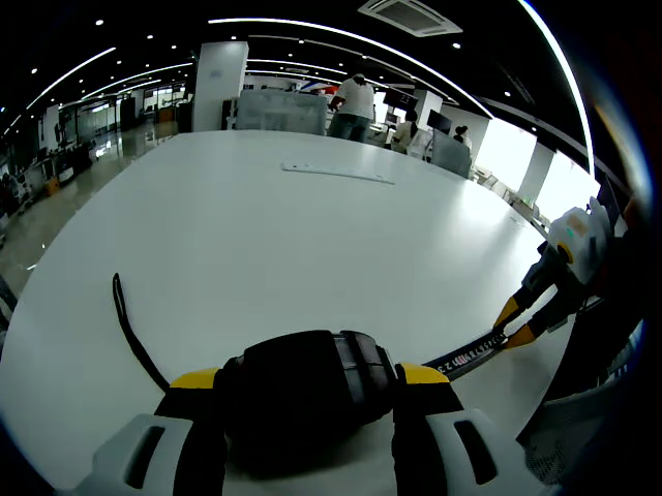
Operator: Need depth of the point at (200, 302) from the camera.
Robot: Estimated at 16.8 cm.
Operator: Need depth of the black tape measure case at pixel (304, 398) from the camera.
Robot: Estimated at 6.6 cm.
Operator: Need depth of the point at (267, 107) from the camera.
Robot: Estimated at 86.5 cm.
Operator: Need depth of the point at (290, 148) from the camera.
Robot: Estimated at 56.5 cm.
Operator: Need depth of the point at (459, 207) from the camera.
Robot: Estimated at 50.2 cm.
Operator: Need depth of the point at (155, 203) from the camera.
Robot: Estimated at 26.4 cm.
